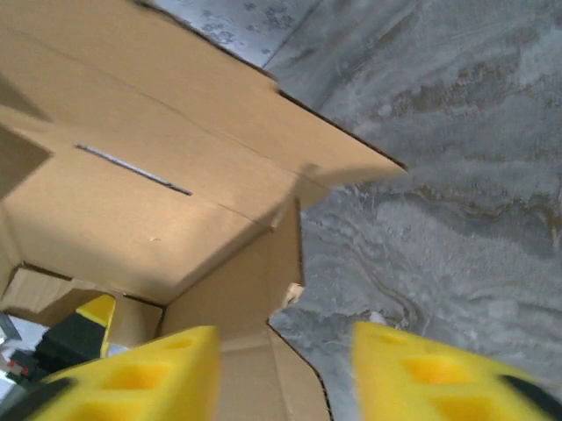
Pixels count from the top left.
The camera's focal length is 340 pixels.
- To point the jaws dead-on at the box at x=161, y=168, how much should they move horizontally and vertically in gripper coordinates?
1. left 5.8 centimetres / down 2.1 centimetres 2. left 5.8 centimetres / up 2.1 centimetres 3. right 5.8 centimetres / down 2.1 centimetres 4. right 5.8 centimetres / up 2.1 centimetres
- 2
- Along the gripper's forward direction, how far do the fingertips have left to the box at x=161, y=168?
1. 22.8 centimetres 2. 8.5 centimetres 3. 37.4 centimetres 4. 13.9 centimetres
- 2
